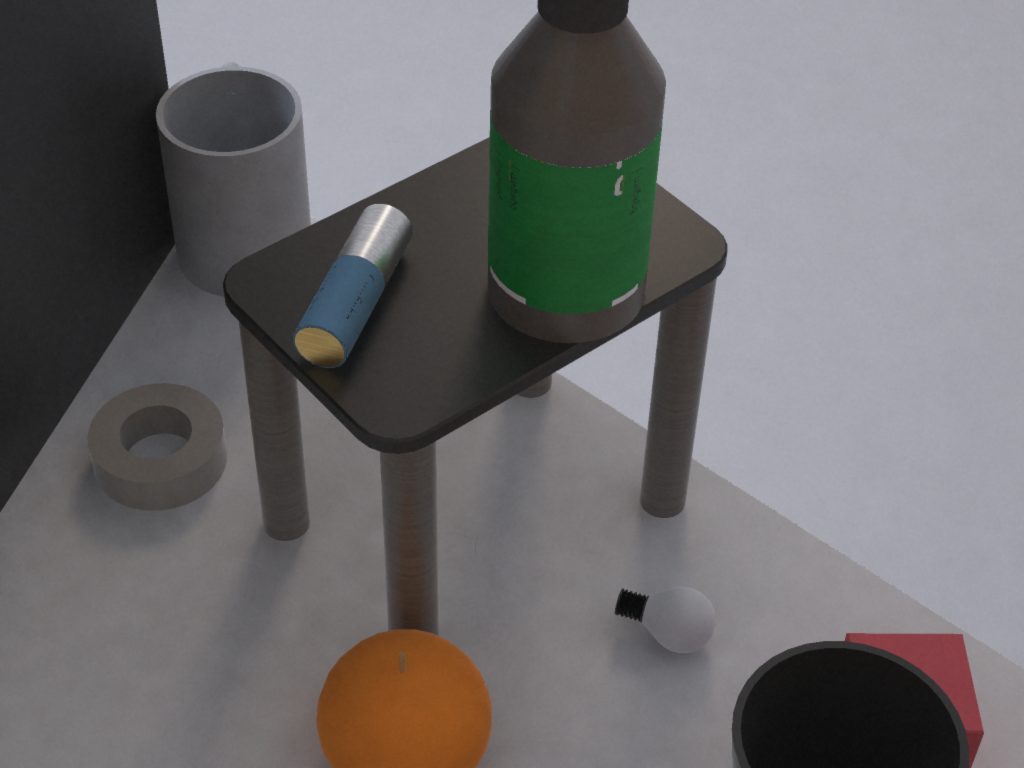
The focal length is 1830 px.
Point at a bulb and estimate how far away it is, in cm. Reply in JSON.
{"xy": [671, 616], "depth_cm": 74.4}
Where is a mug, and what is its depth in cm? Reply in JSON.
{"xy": [235, 185], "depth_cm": 85.1}
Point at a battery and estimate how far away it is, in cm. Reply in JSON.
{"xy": [352, 286], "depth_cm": 66.3}
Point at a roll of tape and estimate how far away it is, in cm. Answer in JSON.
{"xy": [163, 473], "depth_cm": 79.8}
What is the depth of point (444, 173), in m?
0.740
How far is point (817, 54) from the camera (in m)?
2.246
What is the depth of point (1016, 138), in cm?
214.0
